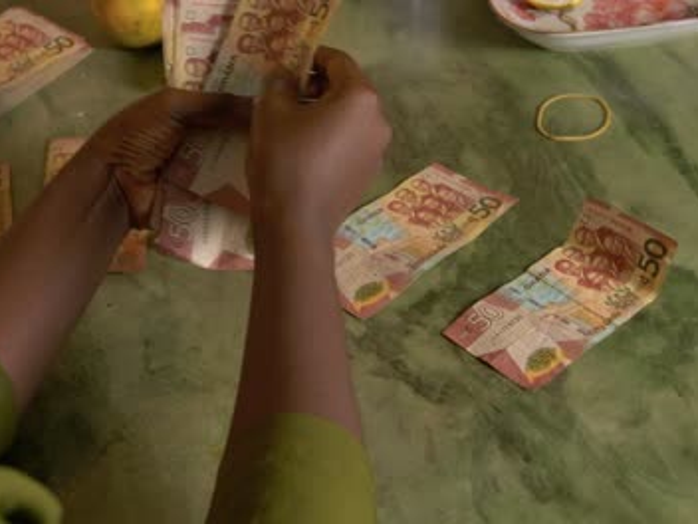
[request] Please tell me the depth of the banknote on table at (568, 298) as seen from the camera.
[reply] 92.8 cm
